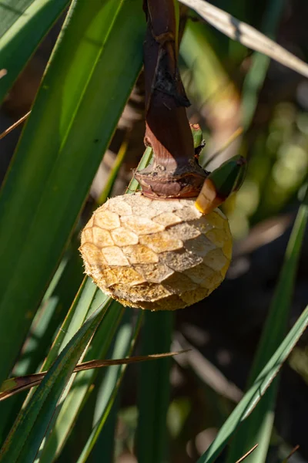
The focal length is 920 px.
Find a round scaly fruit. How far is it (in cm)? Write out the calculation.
Pixel: (155, 251)
Opposite edges: (82, 245), (229, 258)
Span in pixels = sqrt((229 - 82)^2 + (258 - 245)^2) = 148 px
Real span ≈ 8.5 cm
Distance = focal length * real span / span in pixels = 920 * 8.5 / 148 = 52.8 cm
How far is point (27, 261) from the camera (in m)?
0.624
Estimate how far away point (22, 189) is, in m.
0.617
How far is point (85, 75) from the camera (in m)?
0.613
